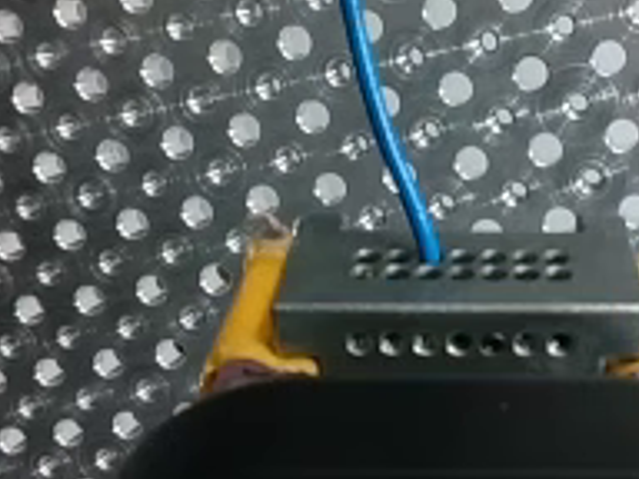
Would the connector at pixel (454, 284) be more than 7.2 centimeters from the camera in this shot?
a: No
b: Yes
b
Looking at this photo, what's the depth of point (430, 284)?
a: 21.1 centimeters
b: 12.2 centimeters
b
What distance is there between point (430, 284) and the connector at pixel (454, 284)?
0.3 centimeters
Report the depth value at point (28, 111).
a: 15.8 centimeters
b: 29.7 centimeters
b
How far does point (54, 121) lie from the point of view of this shot?
a: 19.8 centimeters
b: 29.5 centimeters
b
Quick one: depth of point (530, 324)?
a: 7.5 centimeters
b: 11.7 centimeters
b
Taking depth into account, what's the distance between point (54, 121) and point (178, 227)?
a: 4.6 centimeters
b: 1.2 centimeters
c: 2.3 centimeters
d: 9.1 centimeters
a
Looking at this photo, what's the depth of point (178, 227)?
a: 29.3 centimeters
b: 61.3 centimeters
a
